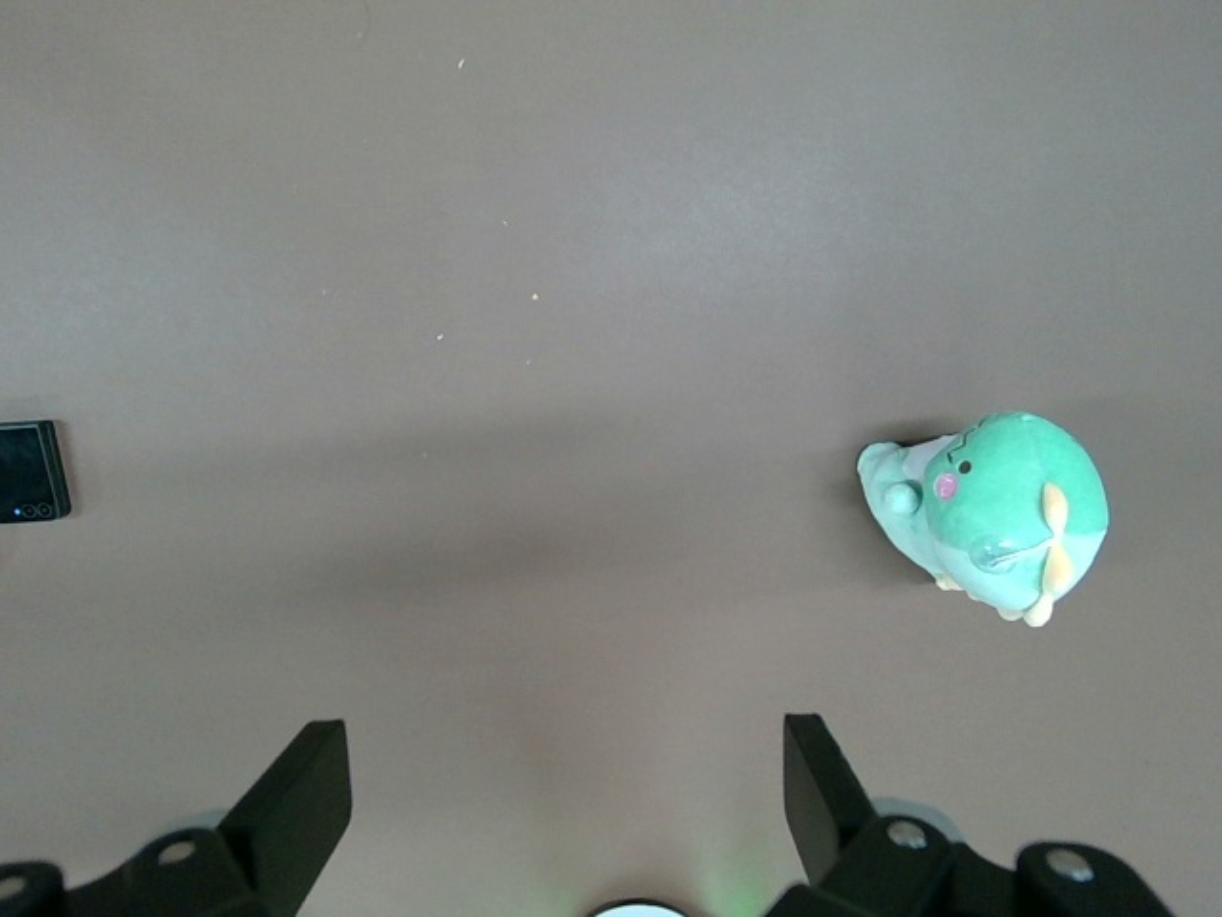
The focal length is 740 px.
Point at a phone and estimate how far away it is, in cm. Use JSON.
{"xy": [31, 472], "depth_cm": 60.7}
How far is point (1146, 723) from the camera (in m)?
0.64
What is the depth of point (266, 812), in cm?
11.5
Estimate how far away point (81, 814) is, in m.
0.69
